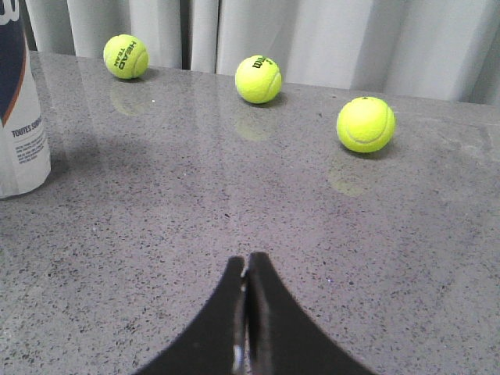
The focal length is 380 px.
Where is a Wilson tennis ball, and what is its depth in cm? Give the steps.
Location: (126, 56)
Edges: (125, 34), (125, 78)
Size in the image = 78 − 34 = 44 px
Physical size ≈ 6.5 cm
Distance from the camera = focal length × physical size / size in the image = 380 × 6.5 / 44 = 56.1 cm
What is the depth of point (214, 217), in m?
0.362
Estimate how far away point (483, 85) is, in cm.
65.8
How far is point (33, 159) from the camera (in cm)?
36.1
